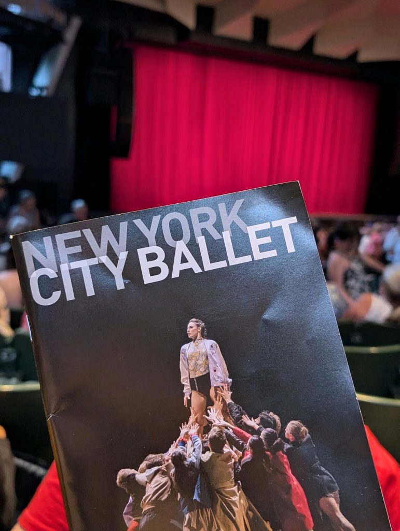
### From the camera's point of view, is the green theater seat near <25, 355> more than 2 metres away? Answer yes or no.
Yes

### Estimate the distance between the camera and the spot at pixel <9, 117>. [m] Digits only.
6.91

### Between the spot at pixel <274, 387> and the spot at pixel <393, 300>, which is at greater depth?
spot at pixel <393, 300>

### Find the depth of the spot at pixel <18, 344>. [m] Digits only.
4.71

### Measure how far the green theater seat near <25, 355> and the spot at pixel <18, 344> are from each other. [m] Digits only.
0.09

